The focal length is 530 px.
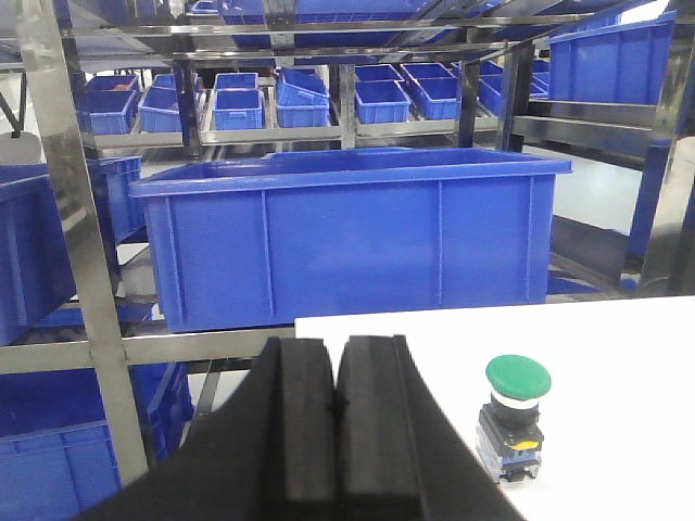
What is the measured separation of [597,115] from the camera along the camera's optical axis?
0.962 metres

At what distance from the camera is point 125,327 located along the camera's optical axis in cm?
61.6

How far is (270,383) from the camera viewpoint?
9.5cm

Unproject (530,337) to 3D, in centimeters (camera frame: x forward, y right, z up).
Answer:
(49.2, 17.9, -9.0)

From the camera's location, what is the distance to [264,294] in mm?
593

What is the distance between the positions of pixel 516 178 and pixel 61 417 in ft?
3.419

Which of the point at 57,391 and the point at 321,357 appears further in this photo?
the point at 57,391

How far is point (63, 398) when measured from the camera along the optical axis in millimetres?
1158

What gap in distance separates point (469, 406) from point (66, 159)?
1.436ft

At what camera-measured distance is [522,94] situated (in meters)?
1.184

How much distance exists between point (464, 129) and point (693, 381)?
93.0 centimetres

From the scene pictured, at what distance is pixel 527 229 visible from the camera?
23.66 inches

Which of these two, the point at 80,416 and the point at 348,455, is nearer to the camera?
the point at 348,455

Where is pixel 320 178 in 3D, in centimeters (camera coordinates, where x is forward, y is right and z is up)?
(55.6, -1.4, 6.2)

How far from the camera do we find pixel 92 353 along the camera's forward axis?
610mm

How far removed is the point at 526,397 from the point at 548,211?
333 millimetres

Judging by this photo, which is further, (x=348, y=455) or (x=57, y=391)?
(x=57, y=391)

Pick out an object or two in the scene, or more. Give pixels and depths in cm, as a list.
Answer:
- white desk (620,369): 44.1 cm
- green button (517,419): 32.9 cm
